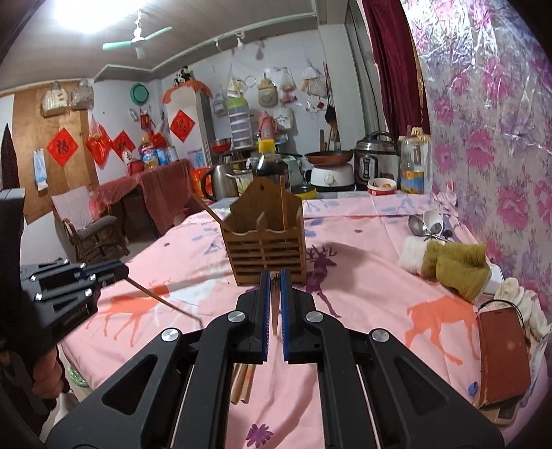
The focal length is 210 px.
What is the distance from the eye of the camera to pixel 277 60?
209.5 centimetres

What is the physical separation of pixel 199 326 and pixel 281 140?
2.292 meters

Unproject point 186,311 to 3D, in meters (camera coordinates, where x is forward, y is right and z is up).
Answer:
(0.353, -0.171, -0.172)

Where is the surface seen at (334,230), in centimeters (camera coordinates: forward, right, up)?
(56.4, 15.9, -2.6)

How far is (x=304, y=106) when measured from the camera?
2280 mm

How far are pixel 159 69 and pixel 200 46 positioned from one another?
767 millimetres

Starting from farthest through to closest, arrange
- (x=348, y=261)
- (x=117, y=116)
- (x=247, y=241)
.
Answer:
(x=117, y=116)
(x=348, y=261)
(x=247, y=241)

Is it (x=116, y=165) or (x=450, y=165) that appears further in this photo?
(x=116, y=165)

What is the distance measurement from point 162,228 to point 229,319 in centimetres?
208.9

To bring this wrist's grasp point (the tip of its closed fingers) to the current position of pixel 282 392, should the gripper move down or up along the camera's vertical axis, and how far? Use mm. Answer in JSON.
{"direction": "down", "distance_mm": 167}

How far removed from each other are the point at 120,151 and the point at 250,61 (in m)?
2.080

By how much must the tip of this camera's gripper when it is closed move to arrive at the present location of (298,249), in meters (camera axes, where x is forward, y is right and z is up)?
(0.242, 0.039, -0.013)

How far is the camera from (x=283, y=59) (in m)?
2.078

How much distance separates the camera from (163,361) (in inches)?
1.97

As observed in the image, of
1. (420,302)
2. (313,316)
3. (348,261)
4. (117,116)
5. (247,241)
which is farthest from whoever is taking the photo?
(117,116)

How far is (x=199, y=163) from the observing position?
8.244 ft

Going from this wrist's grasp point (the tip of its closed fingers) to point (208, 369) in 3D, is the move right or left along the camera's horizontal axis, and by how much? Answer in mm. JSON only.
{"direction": "left", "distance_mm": 22}

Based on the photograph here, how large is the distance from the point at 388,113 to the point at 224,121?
7.247 feet

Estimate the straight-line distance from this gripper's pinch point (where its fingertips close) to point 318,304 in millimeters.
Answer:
238

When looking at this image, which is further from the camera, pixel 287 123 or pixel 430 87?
pixel 287 123

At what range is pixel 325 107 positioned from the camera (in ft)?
7.306

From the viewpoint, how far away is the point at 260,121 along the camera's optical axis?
212.5 centimetres

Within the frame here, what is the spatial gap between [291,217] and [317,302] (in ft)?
0.539

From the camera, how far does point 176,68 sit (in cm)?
227.9

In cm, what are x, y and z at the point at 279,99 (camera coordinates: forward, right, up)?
(231.1, 3.6, 148.8)

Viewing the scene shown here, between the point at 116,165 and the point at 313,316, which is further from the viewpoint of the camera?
the point at 116,165

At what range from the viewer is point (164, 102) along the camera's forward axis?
228.8 centimetres
